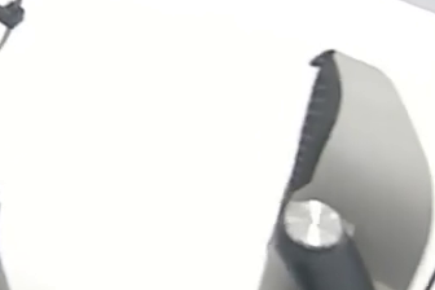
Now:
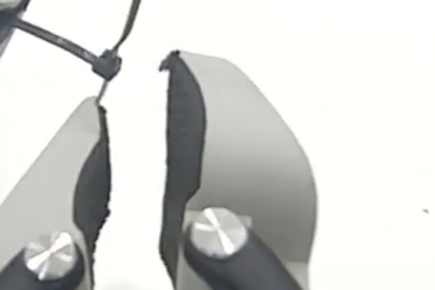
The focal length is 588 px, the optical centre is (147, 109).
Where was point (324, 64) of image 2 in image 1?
[268, 74]
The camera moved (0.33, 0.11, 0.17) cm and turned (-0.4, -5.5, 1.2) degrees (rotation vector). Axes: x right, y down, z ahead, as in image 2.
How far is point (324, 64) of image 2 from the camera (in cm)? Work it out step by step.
Same point in image 1: (268, 74)
Lens distortion: small
Corrected for the turn = (268, 74) rotated by (0.4, 5.5, -1.2) degrees = (327, 66)
Parallax in x = 327 - 324 = 3 px, too small to triangulate
Depth ≈ 38.4 cm
